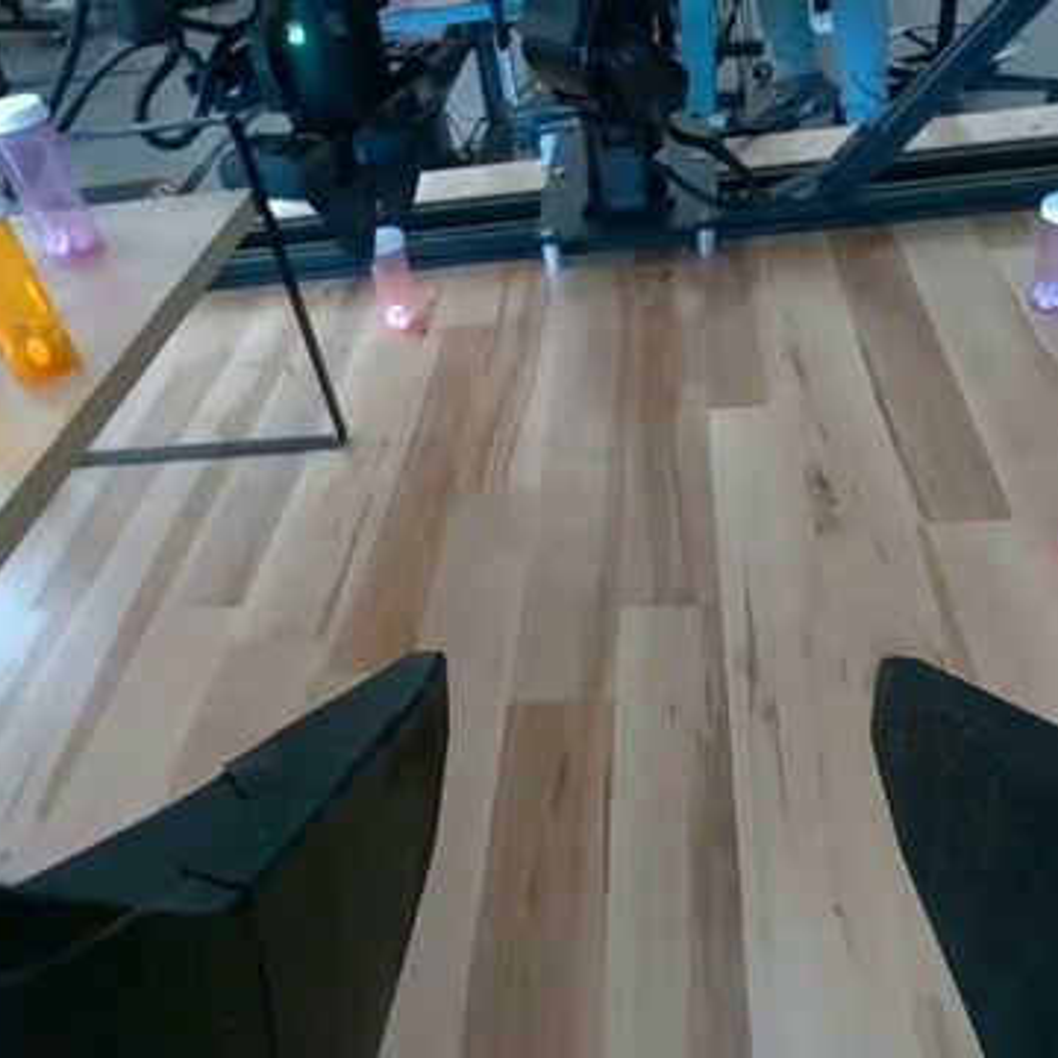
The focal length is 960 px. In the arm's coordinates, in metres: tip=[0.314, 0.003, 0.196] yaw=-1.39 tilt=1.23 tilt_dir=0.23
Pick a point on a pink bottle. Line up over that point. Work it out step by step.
Pink bottle: pixel (10, 119)
Going straight down, the gripper lands: below the picture
Offset right in the picture: about -0.243 m
Offset up in the picture: about 0.322 m
Picture right, in the arm's axes = (cos(yaw), sin(yaw)) = (cos(-1.39), sin(-1.39)) = (0.180, -0.984)
Picture up, in the arm's axes = (-sin(yaw), cos(yaw)) = (0.984, 0.180)
Move = offset right * picture right + offset up * picture up = -0.243 * (0.180, -0.984) + 0.322 * (0.984, 0.180) = (0.273, 0.297) m
New position = tip + move = (0.314, 0.003) + (0.273, 0.297) = (0.587, 0.300) m
Length of the move = sqrt(0.273^2 + 0.297^2) = 0.403 m
Lined up to begin with (within 0.02 m)? 0.403 >= 0.02, so no
